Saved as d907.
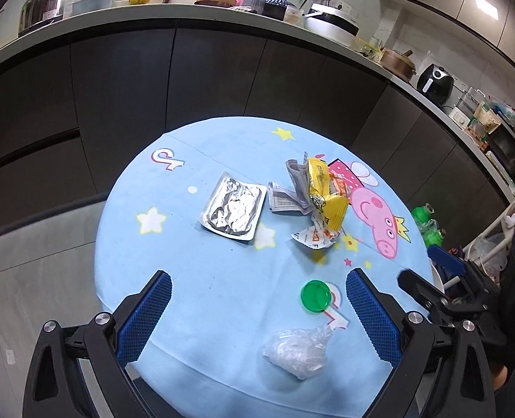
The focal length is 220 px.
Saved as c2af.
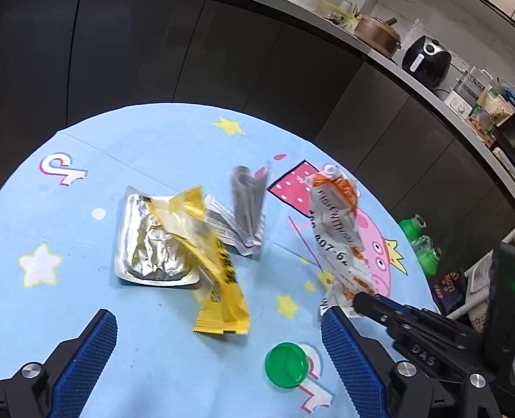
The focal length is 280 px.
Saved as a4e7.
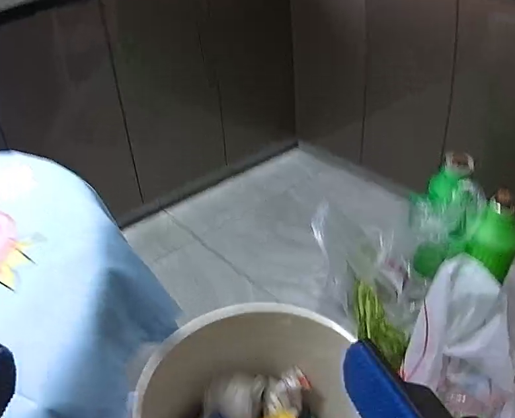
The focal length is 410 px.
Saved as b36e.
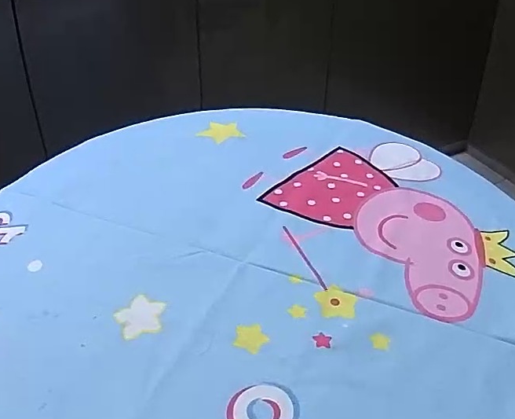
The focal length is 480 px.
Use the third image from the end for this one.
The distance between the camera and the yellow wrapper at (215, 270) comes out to 191 millimeters.
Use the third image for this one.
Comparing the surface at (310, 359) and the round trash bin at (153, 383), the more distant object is the surface at (310, 359).
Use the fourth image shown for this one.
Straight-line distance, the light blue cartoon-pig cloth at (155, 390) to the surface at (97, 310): 81 millimeters.
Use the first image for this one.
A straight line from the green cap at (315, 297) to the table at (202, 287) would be 125 millimeters long.
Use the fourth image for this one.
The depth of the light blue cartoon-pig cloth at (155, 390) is 269 millimeters.
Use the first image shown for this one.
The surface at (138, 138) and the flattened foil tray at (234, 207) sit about 664 millimeters from each other.
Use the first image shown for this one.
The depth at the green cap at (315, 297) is 228 millimeters.
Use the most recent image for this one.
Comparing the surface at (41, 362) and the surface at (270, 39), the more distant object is the surface at (270, 39).
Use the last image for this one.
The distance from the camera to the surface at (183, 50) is 920 millimeters.
